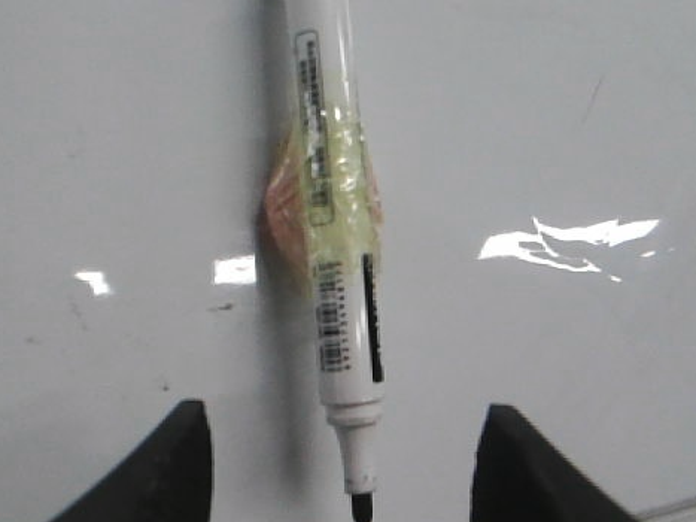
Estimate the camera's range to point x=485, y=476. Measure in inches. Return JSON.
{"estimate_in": 4.3}
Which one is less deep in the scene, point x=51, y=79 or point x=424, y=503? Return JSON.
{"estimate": "point x=51, y=79"}
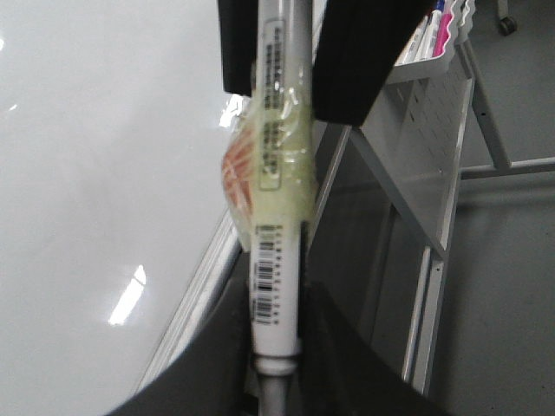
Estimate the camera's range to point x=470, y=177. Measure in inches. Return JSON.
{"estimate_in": 47.3}
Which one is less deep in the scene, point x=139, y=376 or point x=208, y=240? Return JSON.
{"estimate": "point x=139, y=376"}
